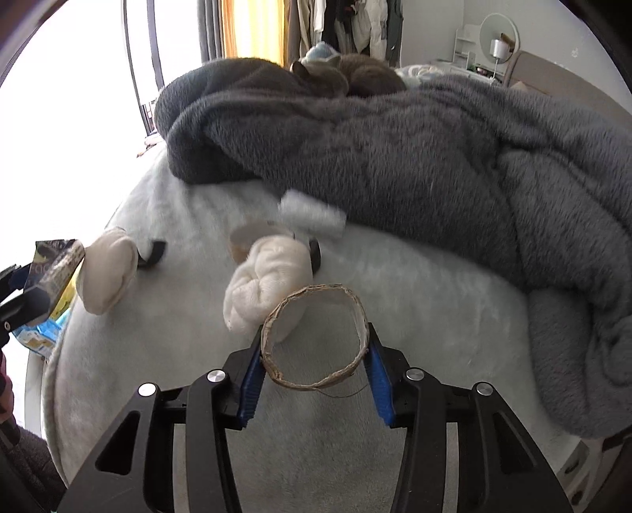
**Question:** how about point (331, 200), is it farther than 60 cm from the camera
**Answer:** no

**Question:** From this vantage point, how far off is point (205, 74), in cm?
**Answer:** The camera is 24.4 cm from point (205, 74).

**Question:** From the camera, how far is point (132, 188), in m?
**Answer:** The depth is 0.322 m.

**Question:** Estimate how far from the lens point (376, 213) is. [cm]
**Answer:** Somewhere near 22.5 cm.

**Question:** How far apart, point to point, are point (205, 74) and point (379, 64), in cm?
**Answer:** 36.8 cm or so.

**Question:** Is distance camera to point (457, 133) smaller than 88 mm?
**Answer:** no

